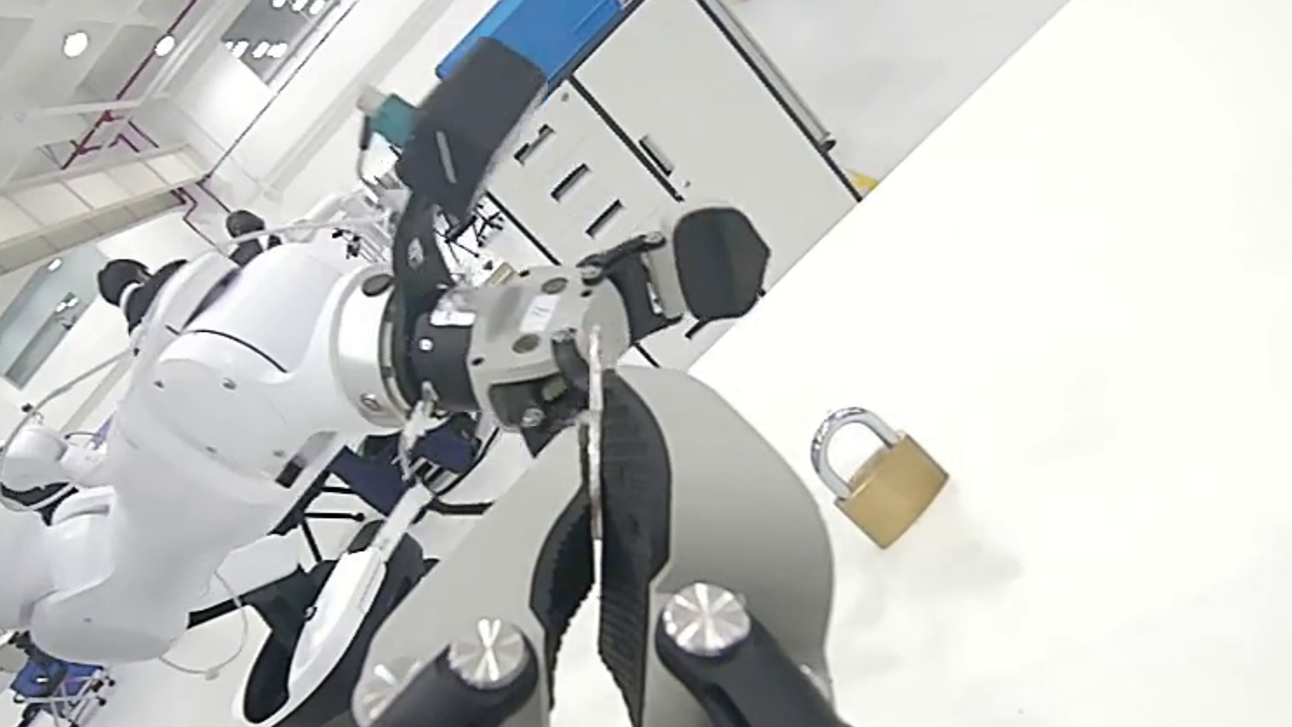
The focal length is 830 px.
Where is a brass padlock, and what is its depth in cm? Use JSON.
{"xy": [899, 477], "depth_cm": 35.7}
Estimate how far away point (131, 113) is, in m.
5.728
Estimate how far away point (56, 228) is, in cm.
542.2
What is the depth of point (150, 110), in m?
5.740
